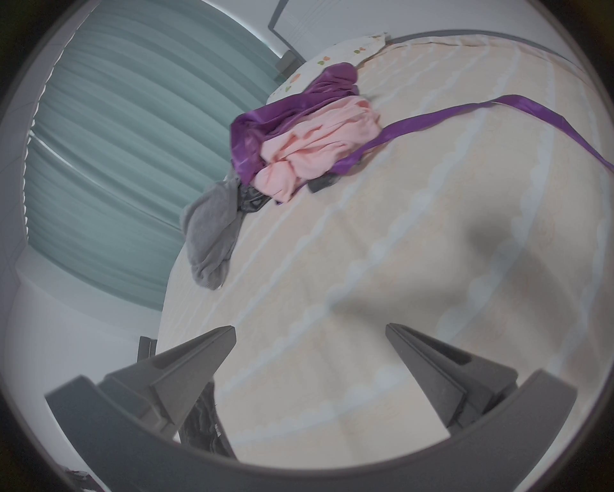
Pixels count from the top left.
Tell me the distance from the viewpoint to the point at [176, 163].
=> 40.8 in
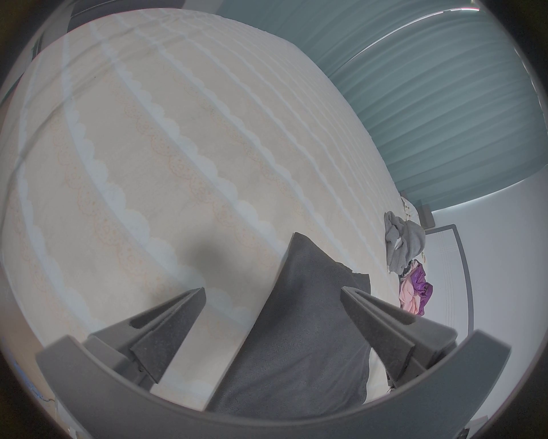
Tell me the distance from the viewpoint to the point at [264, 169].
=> 6.6 in
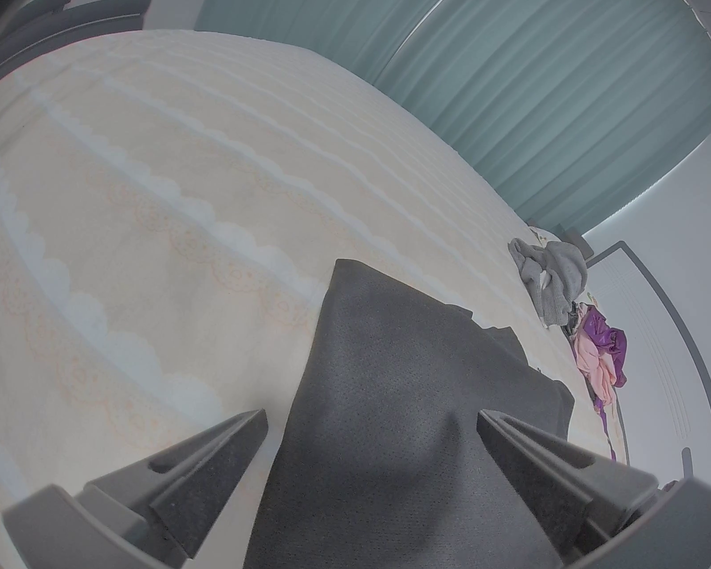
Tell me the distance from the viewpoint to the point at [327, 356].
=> 4.0 in
